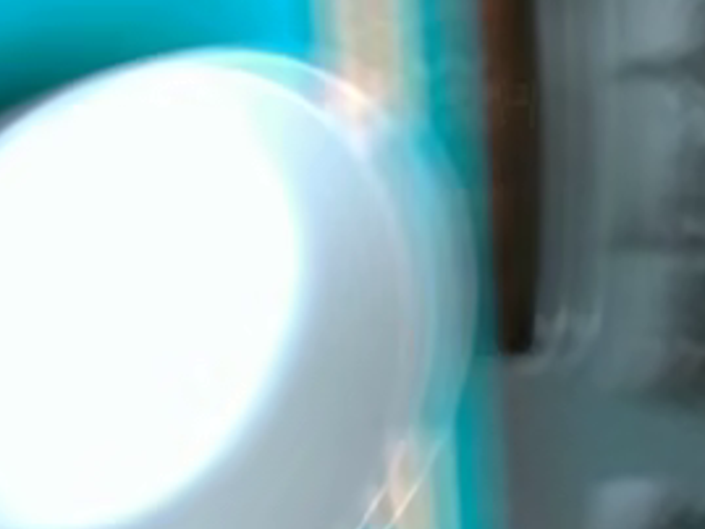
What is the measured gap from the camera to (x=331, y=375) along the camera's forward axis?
21.7 cm

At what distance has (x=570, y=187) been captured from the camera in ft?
0.889

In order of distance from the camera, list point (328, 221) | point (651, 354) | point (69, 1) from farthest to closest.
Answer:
point (651, 354) > point (328, 221) > point (69, 1)

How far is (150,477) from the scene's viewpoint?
0.668 ft

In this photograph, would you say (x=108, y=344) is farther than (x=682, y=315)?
No

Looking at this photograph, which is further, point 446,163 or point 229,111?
point 446,163

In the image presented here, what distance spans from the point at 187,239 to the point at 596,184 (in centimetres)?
12.9

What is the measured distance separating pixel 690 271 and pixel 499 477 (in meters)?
0.115

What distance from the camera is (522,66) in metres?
0.269

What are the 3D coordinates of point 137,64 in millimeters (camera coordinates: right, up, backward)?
(-43, 41, -187)

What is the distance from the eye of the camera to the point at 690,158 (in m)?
0.240

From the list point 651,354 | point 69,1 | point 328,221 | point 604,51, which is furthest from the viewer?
point 651,354

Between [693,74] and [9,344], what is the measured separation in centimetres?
18.3

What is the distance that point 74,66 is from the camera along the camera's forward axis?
17.9 cm

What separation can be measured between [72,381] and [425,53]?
12.5 cm

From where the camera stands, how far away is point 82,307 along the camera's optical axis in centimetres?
18.7

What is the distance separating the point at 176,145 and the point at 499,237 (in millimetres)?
125

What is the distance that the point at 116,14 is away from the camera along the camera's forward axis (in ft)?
0.599

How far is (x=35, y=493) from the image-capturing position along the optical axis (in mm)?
183

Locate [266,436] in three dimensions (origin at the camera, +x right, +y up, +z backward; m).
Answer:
(-0.021, -0.043, -0.217)

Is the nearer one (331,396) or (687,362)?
(331,396)

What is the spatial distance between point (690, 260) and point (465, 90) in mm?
85

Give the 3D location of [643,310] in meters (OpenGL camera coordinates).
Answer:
(0.093, -0.014, -0.261)
